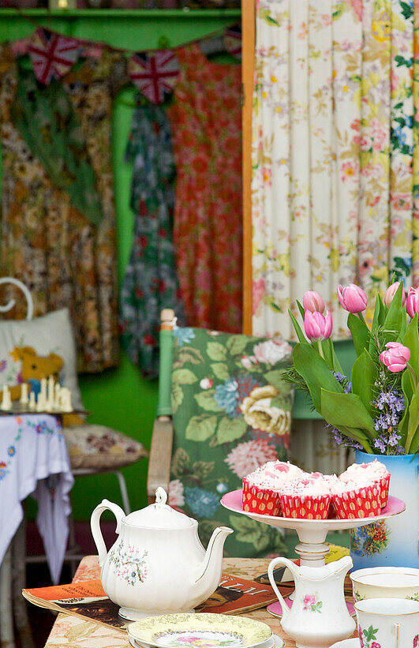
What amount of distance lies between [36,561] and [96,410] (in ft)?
4.22

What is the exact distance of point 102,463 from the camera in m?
3.18

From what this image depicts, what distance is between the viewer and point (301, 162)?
2782 millimetres

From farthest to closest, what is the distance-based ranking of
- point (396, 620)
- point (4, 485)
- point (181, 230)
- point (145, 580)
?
point (181, 230) → point (4, 485) → point (145, 580) → point (396, 620)

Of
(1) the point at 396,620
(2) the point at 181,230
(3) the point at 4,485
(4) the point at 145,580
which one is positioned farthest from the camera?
(2) the point at 181,230

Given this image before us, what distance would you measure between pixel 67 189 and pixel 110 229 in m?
0.27

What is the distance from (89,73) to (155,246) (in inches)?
34.2

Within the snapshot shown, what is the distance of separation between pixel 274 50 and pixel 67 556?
1.86 m

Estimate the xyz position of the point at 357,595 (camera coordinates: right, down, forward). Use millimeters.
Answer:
(166, 304, 977)

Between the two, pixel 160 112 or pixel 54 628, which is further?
pixel 160 112

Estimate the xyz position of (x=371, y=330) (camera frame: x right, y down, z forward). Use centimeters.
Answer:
(24, 1, 129)

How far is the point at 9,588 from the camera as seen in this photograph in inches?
104

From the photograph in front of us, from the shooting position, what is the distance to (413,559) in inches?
47.2

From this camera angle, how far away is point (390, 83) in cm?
276

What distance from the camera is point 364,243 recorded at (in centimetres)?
279

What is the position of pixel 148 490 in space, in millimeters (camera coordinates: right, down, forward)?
(-131, 360, 1899)

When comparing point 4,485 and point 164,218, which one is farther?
point 164,218

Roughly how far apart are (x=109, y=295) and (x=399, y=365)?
10.3ft

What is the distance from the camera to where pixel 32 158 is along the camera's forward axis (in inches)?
166

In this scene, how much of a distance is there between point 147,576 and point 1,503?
1.61 m

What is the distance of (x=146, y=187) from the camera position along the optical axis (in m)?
4.26

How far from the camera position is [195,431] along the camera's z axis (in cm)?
224
